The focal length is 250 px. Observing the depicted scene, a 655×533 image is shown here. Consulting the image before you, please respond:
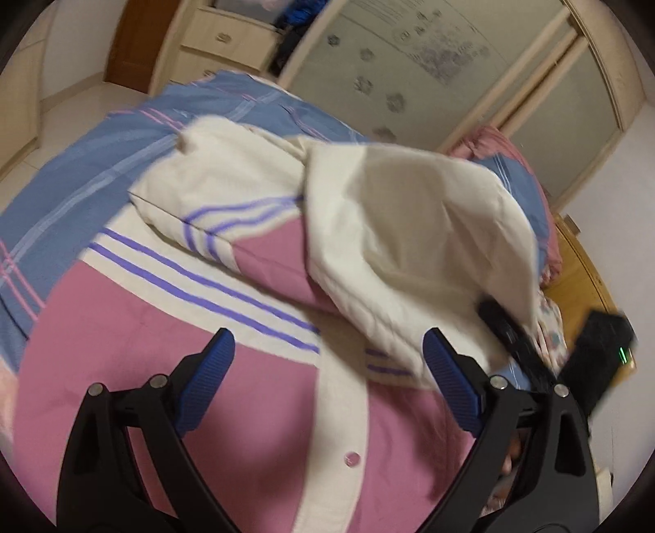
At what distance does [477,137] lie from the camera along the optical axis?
87.1cm

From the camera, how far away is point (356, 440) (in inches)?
7.29

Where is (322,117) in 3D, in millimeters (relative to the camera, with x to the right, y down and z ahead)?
(-18, -457, 711)

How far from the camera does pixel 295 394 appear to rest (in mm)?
188

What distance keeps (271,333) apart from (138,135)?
13.58 inches

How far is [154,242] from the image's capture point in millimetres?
188

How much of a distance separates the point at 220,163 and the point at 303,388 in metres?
0.24

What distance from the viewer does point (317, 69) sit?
2.603 feet

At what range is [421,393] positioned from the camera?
10.18 inches

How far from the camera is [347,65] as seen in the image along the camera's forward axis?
2.552 ft

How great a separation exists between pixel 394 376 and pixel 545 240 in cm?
82.6

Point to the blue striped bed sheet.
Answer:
(82,176)

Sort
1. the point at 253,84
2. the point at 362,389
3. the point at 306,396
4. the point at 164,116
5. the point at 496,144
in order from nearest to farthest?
the point at 306,396 < the point at 362,389 < the point at 164,116 < the point at 253,84 < the point at 496,144

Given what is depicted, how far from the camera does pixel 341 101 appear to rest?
2.950ft

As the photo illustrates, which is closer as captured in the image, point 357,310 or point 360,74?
point 357,310

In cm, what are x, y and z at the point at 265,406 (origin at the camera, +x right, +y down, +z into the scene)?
(-4.9, 11.2, 16.8)

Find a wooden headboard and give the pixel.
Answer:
(586, 279)

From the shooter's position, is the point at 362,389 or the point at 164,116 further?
the point at 164,116

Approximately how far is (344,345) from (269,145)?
0.826 ft
